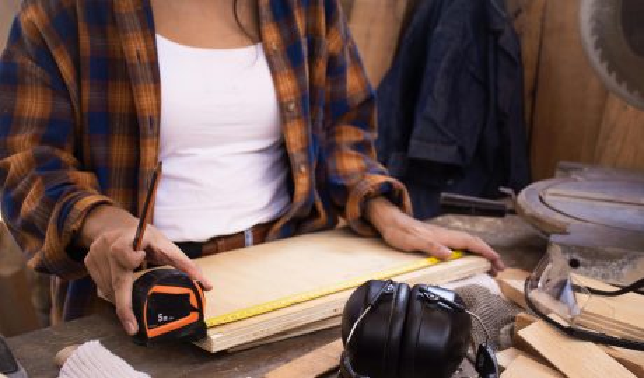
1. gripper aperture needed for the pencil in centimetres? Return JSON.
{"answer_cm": 0.8}
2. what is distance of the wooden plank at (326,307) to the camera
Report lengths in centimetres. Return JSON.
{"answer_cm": 106.2}
